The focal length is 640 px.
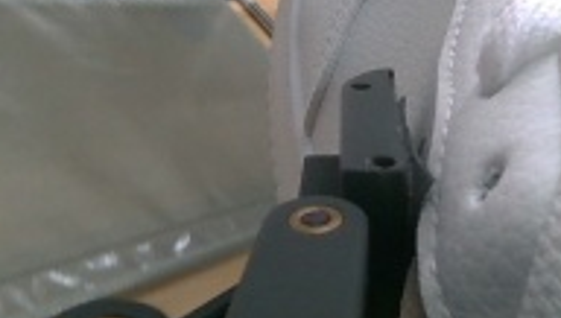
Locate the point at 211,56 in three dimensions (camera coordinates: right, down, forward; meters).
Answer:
(-0.054, -0.085, 0.535)

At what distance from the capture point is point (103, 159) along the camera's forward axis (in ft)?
1.313

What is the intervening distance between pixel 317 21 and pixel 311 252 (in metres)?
0.082

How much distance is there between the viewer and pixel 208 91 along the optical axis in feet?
1.635

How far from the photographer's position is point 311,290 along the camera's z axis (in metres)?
0.066

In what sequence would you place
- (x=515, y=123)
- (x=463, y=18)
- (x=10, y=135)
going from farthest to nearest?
(x=10, y=135) > (x=463, y=18) > (x=515, y=123)

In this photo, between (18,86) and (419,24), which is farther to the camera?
(18,86)

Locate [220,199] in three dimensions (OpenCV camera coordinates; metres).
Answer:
(-0.036, 0.026, 0.419)

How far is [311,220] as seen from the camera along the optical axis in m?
0.080

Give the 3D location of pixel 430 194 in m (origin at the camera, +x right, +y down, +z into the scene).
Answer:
(0.021, 0.005, 0.087)

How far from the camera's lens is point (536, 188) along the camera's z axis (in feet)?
0.221

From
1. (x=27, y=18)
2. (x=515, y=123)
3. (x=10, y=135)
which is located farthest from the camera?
(x=27, y=18)

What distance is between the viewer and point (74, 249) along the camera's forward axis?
1.138 feet

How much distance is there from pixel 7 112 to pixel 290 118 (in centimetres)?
28.9

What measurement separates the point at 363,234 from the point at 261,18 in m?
0.567

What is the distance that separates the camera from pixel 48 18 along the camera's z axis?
1.545 ft

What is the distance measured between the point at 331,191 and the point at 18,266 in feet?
0.892

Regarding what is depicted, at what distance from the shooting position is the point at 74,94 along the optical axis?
1.407 ft

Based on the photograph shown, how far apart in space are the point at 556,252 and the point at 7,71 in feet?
1.334

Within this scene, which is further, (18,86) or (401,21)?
(18,86)

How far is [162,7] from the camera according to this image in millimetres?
553

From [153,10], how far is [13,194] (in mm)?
239
